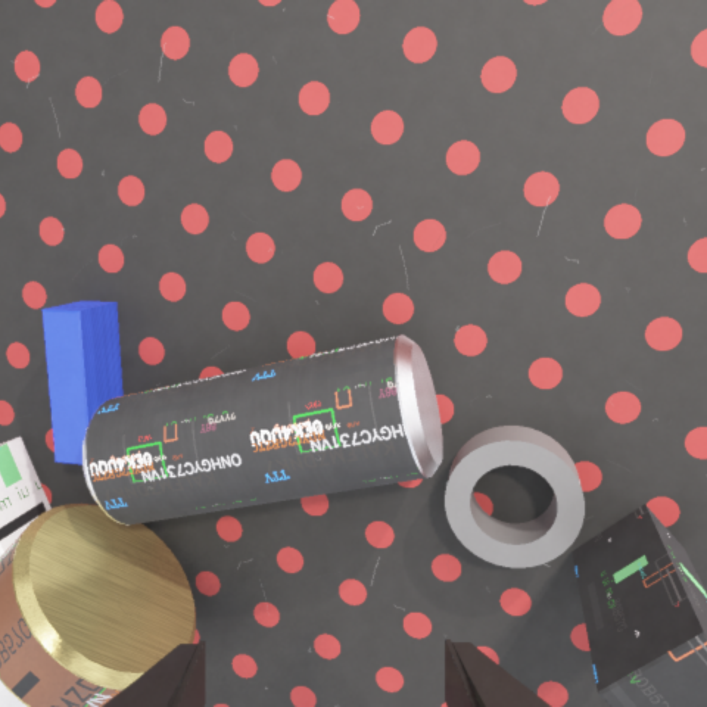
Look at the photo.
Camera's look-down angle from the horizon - 73 deg
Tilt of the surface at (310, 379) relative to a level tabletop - 52 deg
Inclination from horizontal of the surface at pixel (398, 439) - 9 deg
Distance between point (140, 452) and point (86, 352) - 5.5 cm
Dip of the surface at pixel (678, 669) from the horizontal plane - 0 deg
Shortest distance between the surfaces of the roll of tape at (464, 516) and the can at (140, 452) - 0.7 cm
